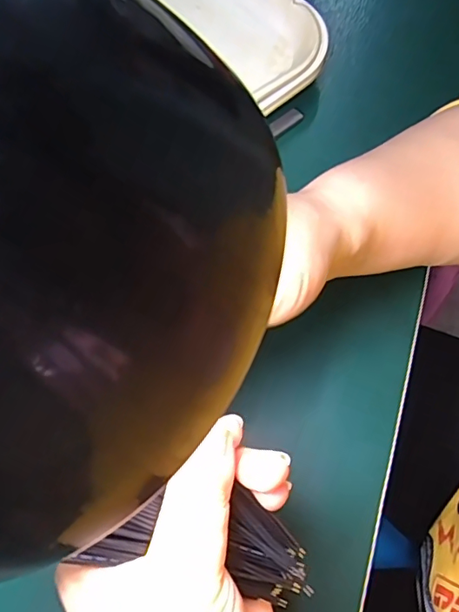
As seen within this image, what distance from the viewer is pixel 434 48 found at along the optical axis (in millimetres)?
386

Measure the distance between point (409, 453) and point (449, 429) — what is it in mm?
43

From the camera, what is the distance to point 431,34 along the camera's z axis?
1.275ft

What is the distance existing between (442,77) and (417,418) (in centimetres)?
29.1

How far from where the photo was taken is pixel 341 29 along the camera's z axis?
381mm

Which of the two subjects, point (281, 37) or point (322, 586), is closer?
point (322, 586)

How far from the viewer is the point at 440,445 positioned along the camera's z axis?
0.465m

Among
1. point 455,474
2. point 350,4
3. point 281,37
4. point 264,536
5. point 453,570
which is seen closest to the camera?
point 264,536

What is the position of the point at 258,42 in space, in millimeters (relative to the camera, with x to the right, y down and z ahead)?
(21, -191, 358)

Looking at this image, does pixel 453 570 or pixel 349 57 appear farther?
pixel 349 57

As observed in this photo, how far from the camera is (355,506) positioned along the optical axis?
25.1 cm

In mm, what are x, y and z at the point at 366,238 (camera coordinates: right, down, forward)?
(57, -29, 212)

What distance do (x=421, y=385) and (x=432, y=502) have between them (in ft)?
0.332

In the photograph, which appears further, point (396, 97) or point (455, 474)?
point (455, 474)

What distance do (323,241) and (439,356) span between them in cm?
33.0

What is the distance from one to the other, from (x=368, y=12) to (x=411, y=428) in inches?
13.93

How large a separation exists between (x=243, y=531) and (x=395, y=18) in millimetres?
387

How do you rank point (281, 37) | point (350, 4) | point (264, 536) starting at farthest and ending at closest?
point (350, 4) > point (281, 37) > point (264, 536)

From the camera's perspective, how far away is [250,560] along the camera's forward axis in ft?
0.568

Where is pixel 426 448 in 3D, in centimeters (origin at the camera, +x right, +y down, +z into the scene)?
(17.7, 12.8, 46.6)

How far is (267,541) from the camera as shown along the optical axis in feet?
0.569

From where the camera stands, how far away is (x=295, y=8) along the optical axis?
34.3 centimetres

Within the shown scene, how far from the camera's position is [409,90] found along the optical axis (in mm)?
375
